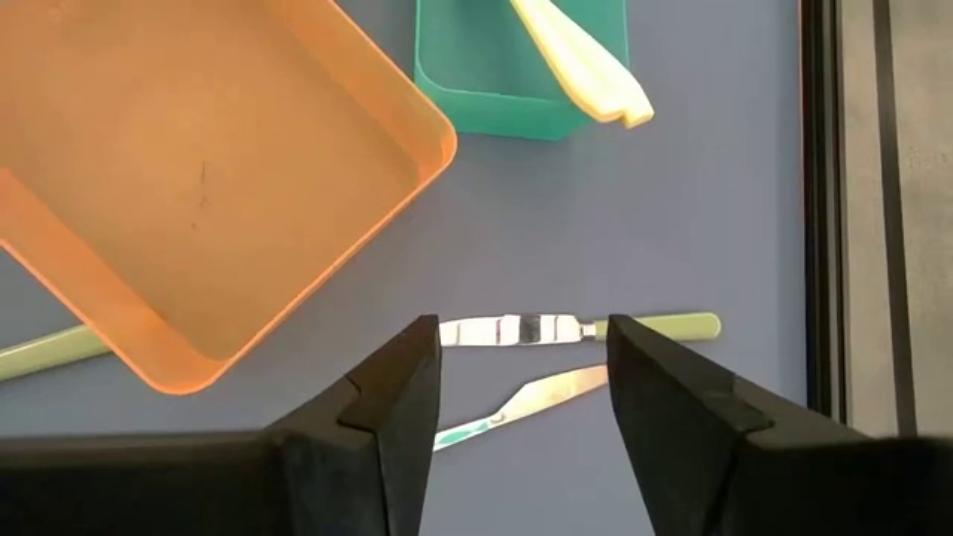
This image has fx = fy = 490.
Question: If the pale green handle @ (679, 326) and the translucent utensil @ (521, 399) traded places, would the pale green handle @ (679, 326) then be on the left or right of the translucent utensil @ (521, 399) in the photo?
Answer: Left.

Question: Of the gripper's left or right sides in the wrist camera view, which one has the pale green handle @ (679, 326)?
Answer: Right.

